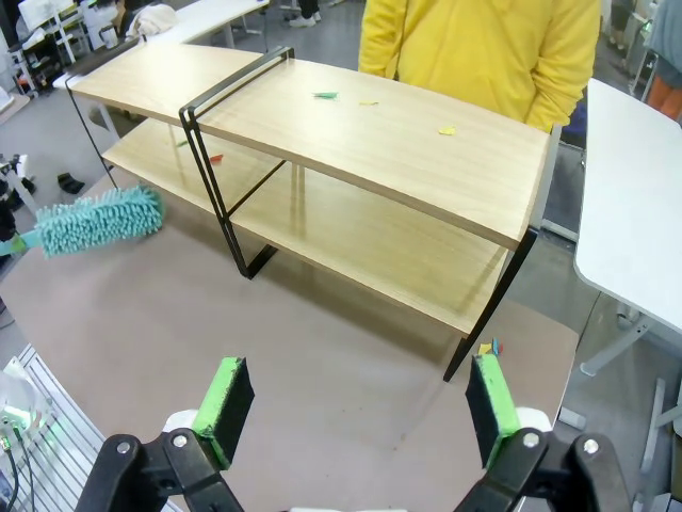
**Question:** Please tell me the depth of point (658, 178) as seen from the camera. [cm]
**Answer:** It's roughly 82.6 centimeters from the lens.

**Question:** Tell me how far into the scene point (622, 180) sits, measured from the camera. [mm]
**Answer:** Around 831 millimeters.

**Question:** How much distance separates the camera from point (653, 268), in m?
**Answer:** Somewhere near 0.650 meters.

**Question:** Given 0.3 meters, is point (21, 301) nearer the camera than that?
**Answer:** No

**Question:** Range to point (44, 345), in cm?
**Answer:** It's roughly 60.8 centimeters from the lens.

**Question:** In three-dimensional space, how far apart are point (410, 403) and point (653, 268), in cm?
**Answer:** Roughly 63.2 centimeters in a straight line.

